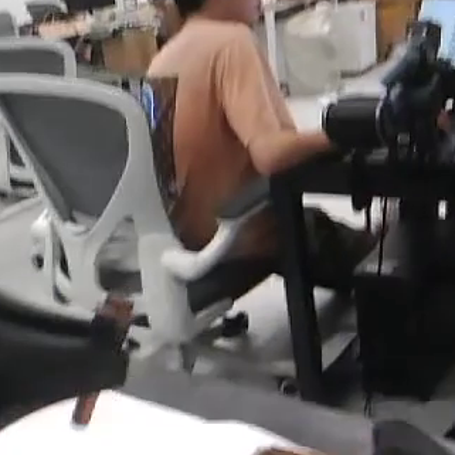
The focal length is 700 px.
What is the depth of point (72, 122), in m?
1.442
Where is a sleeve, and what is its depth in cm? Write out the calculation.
Pixel: (251, 97)
Edges: (219, 99), (272, 77)
Size in the image = √((272 − 219)² + (99 − 77)²) = 57 px
Actual size ≈ 11.8 cm
Depth = focal length × actual size / size in the image = 700 × 11.8 / 57 = 144.9 cm
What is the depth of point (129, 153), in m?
1.400
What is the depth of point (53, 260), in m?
1.791
